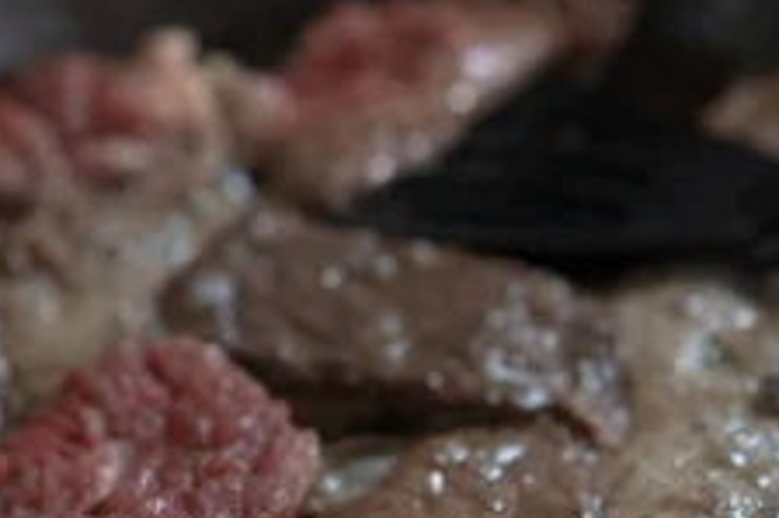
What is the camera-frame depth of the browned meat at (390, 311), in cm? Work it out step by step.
Edge pixels: (159, 299), (625, 413)
Actual size across the view ~ 7.8 cm
Size in pixels = sqrt((625 - 159)**2 + (413 - 299)**2) = 480 px
Focal length ~ 3010 px
Distance from the camera = focal length * actual size / size in pixels = 3010 * 7.8 / 480 = 48.9 cm
